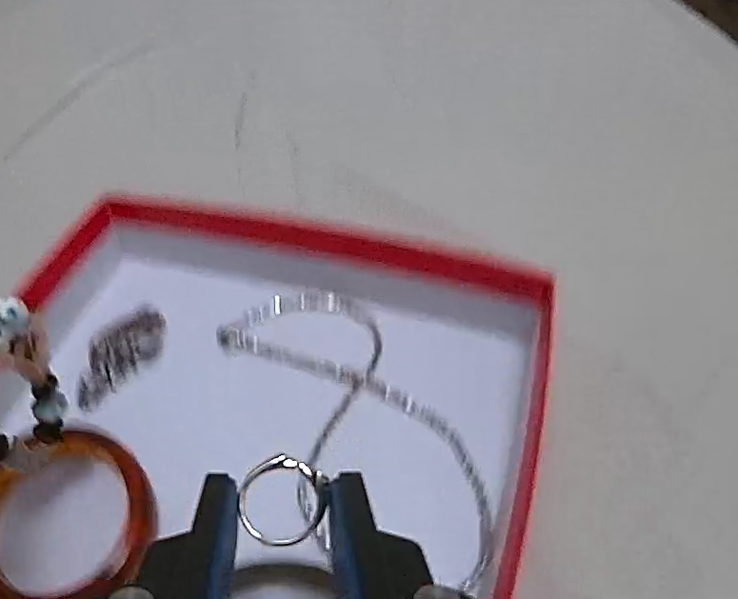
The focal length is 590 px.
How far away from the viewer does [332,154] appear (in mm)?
343

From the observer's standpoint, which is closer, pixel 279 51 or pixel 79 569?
pixel 79 569

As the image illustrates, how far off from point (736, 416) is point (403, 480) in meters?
0.158

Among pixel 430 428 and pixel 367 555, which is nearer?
pixel 367 555

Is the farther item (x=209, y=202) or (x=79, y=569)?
(x=209, y=202)

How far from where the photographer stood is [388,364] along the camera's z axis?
229 mm

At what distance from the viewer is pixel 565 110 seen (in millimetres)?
398

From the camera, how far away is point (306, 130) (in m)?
0.364

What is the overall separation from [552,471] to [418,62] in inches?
13.72

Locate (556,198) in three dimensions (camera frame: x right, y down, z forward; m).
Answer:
(0.109, -0.058, 0.322)

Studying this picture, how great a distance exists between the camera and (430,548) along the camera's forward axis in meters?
0.177

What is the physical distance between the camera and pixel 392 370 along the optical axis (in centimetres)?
22.7

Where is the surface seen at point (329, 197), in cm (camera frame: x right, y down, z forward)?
(-2.0, -5.5, 31.3)

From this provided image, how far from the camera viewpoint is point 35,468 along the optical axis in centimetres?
18.4

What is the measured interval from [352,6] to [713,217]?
401mm

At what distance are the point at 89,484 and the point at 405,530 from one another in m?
0.112

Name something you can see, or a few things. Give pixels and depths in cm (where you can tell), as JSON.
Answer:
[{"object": "thin silver ring", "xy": [279, 499]}, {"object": "pale beige sheet", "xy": [483, 97], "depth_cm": 40.4}]

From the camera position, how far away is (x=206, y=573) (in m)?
0.084
